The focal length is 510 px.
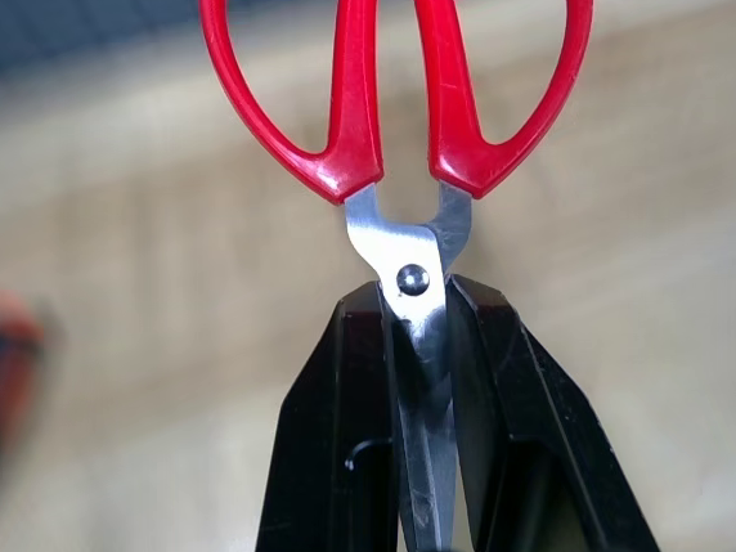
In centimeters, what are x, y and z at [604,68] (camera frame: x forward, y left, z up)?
(22.0, -10.4, 9.2)

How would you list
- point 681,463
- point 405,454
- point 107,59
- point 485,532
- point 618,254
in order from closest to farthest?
point 485,532
point 405,454
point 681,463
point 618,254
point 107,59

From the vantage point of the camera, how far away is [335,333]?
3.23 inches

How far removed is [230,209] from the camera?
197 millimetres

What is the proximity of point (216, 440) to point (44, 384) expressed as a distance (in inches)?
2.46

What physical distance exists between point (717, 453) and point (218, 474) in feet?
0.476

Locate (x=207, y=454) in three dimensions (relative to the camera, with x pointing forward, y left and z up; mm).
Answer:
(154, 48, -54)

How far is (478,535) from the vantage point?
72 millimetres

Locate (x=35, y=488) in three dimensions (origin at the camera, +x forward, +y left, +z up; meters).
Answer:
(0.151, 0.099, -0.063)

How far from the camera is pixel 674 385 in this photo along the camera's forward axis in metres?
0.154

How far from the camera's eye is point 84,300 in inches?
7.13

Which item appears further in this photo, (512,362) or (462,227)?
(462,227)

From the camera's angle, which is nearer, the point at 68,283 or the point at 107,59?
the point at 68,283

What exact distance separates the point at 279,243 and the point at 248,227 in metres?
0.015

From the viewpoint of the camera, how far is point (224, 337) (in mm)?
171

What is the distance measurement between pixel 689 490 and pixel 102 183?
231 millimetres

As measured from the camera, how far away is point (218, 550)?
142mm

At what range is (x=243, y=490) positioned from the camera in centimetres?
14.9

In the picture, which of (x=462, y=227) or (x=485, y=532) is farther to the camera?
(x=462, y=227)

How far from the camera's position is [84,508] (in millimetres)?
148

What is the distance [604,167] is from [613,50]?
7.0cm

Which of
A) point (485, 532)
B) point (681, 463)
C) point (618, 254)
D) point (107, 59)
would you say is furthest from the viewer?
point (107, 59)

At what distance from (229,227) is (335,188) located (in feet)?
0.355
